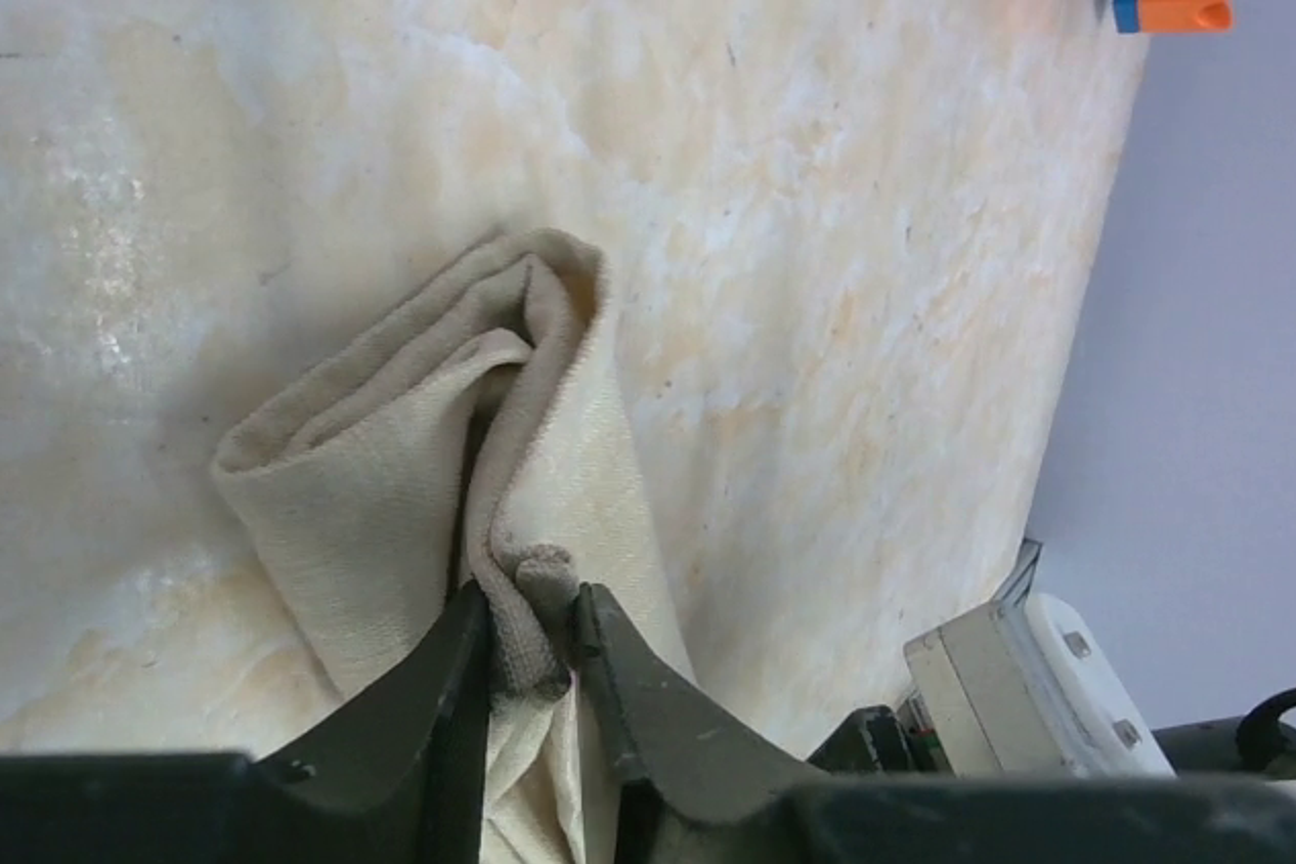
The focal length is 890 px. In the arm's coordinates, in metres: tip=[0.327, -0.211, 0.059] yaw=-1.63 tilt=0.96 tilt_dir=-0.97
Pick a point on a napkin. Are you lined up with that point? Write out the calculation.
Napkin: at (420, 461)
Where the gripper would land, going straight down: (534, 606)
Error right in the picture ≈ -0.006 m
Error up in the picture ≈ 0.023 m
Picture right, in the arm's axes = (cos(yaw), sin(yaw)) = (cos(-1.63), sin(-1.63)) = (-0.059, -0.998)
Picture up, in the arm's axes = (-sin(yaw), cos(yaw)) = (0.998, -0.059)
Move = error right × picture right + error up × picture up = -0.006 × (-0.059, -0.998) + 0.023 × (0.998, -0.059) = (0.023, 0.005) m
Goal = tip + move = (0.327, -0.211) + (0.023, 0.005) = (0.350, -0.206) m
Length of the move = √(0.023² + 0.005²) = 0.024 m
Lined up (within 0.02 m)? 0.024 ≥ 0.02, so no
